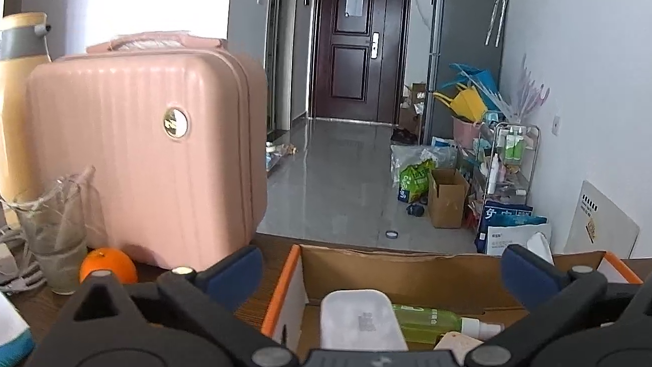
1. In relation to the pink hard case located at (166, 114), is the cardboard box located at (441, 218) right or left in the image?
right
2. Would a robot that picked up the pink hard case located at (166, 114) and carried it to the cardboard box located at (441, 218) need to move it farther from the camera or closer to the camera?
farther
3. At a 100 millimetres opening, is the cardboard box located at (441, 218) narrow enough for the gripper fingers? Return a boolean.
false
